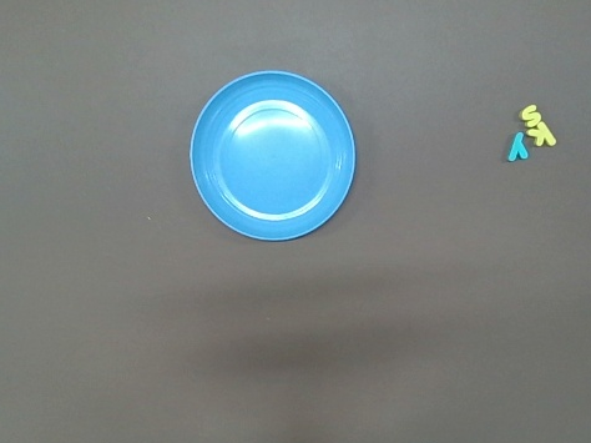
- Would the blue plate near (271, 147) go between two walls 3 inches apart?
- No.
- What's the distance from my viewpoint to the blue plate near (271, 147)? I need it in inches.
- Roughly 23.3 inches from the viewpoint.
